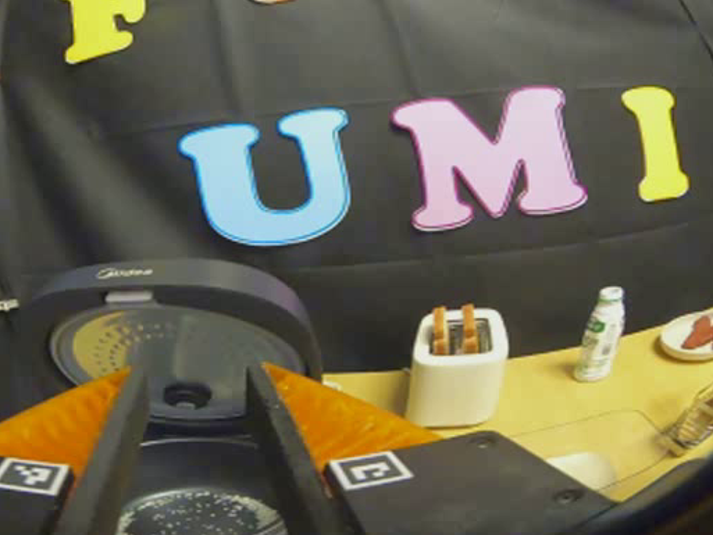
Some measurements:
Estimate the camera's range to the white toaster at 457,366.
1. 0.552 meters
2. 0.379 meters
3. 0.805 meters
1

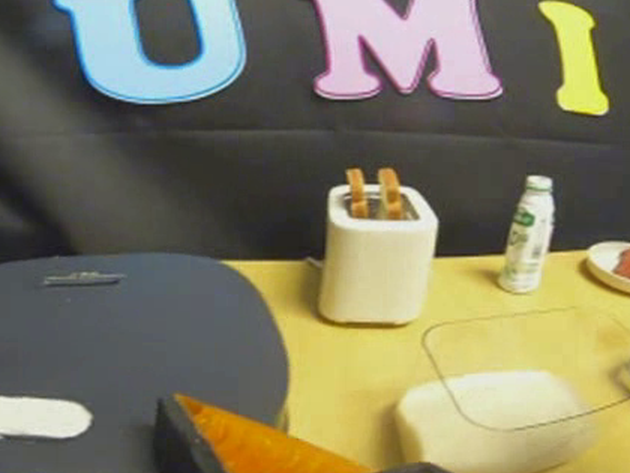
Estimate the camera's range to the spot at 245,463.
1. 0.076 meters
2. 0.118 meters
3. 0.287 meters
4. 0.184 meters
2

